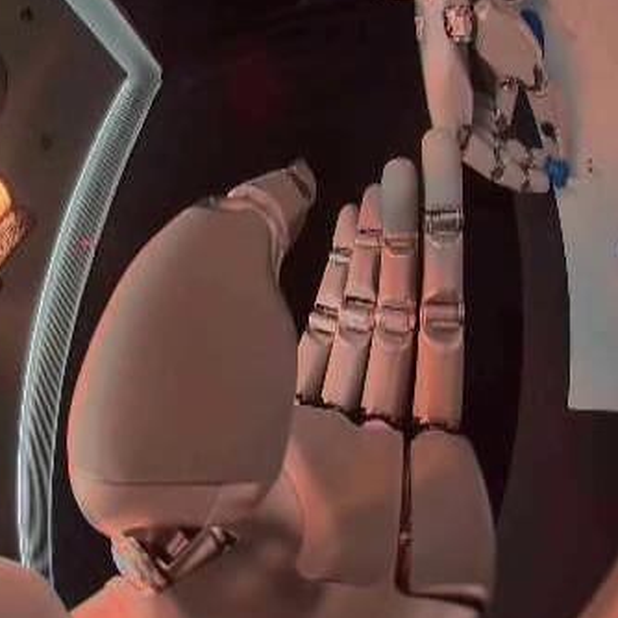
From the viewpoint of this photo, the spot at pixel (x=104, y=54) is 119 cm away.
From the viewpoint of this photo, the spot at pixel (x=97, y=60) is 115 cm away.
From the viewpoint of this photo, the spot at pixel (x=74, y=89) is 108 cm away.
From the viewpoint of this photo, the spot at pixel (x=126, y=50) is 130 cm away.
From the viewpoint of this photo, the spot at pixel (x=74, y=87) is 107 cm away.
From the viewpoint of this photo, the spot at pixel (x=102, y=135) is 143 cm away.
